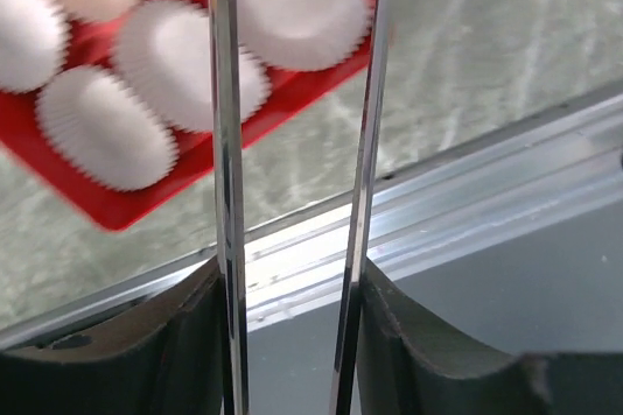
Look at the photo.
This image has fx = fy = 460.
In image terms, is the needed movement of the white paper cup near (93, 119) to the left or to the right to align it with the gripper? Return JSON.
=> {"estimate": "right"}
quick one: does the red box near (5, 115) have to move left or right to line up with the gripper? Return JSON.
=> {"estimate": "right"}
